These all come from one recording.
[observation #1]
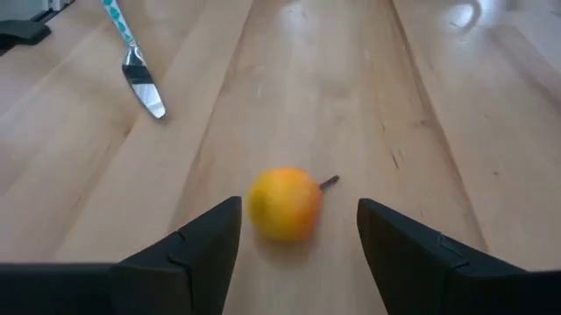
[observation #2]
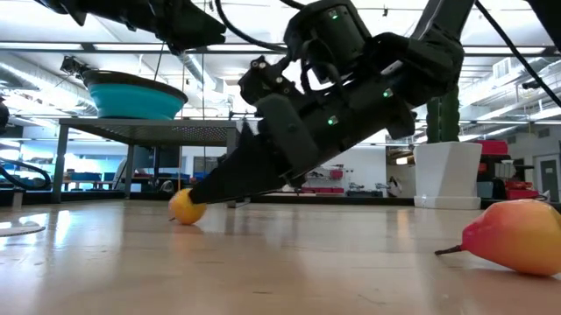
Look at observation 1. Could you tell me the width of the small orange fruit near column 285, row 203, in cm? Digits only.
3.3
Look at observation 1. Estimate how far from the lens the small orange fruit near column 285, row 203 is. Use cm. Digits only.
11.5
